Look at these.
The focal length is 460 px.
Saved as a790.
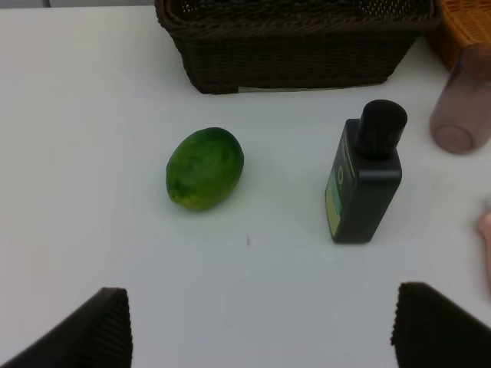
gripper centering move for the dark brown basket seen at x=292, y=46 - Right 42 millimetres and up 21 millimetres.
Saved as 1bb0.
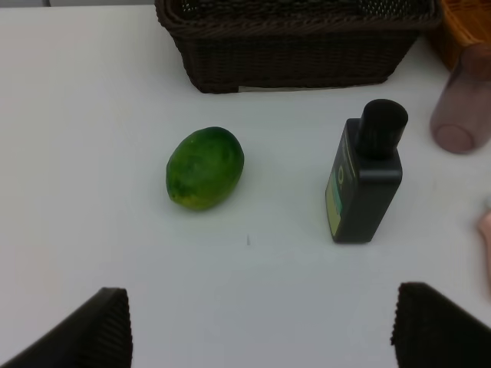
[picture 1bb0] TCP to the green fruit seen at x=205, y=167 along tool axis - 265 millimetres.
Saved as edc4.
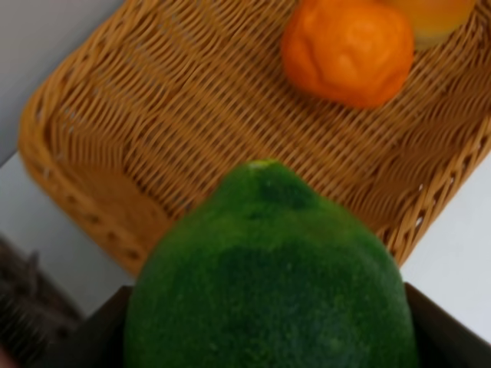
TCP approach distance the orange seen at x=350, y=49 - 121 millimetres.
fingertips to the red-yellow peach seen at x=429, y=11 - Right 92 millimetres, up 64 millimetres and forward 161 millimetres.
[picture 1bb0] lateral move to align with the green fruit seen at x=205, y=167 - Left 39 millimetres.
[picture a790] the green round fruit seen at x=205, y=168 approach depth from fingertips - 265 millimetres.
